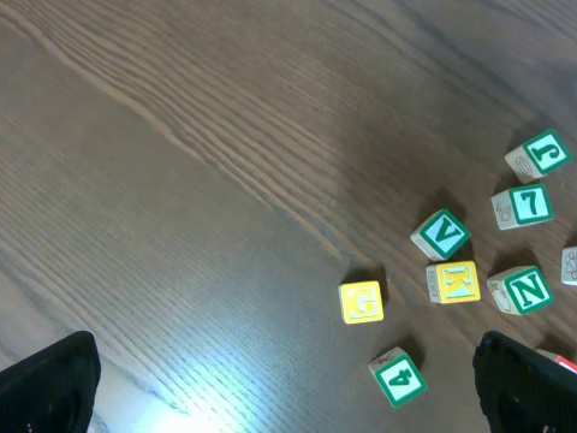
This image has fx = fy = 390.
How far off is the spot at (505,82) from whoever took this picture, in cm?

35.9

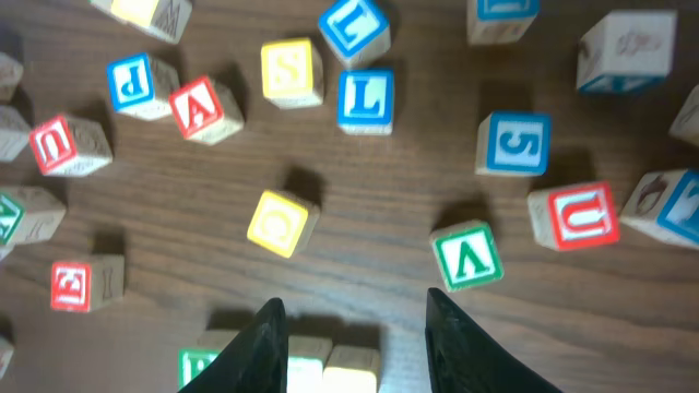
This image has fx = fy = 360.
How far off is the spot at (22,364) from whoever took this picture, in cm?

26.8

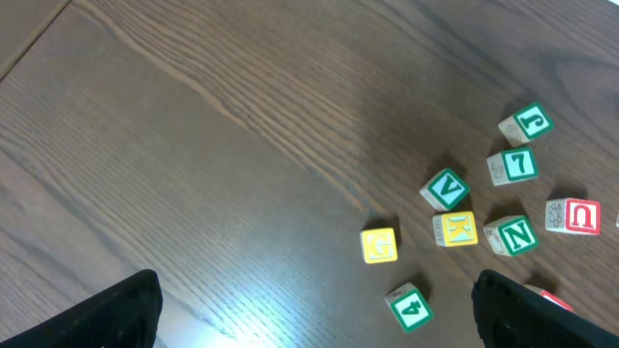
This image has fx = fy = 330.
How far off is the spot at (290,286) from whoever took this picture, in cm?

33.3

